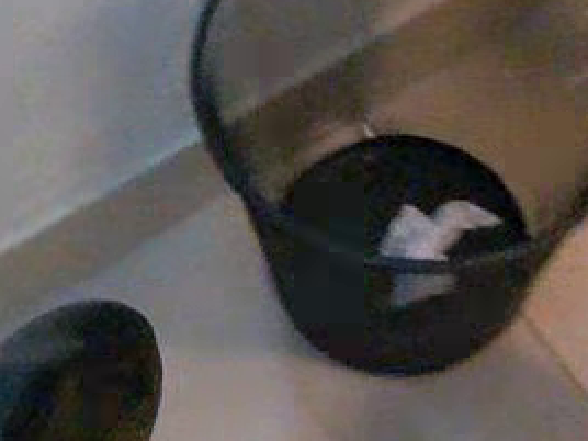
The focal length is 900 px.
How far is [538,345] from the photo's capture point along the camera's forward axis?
2.285 feet

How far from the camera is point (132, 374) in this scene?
93 mm

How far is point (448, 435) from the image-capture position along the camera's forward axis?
0.67 m

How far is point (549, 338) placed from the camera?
0.70 meters

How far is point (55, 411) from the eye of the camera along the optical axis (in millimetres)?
75

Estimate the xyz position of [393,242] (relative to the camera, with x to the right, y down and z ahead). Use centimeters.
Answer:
(7.8, 1.7, 69.2)

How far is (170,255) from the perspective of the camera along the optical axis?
717 mm

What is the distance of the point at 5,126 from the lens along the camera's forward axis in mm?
595

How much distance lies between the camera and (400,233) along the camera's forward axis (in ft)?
2.28

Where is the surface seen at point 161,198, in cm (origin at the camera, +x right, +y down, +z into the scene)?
(-10.6, -1.7, 73.4)

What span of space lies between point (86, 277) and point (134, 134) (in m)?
0.12

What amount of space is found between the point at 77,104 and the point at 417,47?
0.28 metres

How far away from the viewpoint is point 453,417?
0.68 meters

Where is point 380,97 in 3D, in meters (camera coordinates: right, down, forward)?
(0.074, -0.103, 0.754)
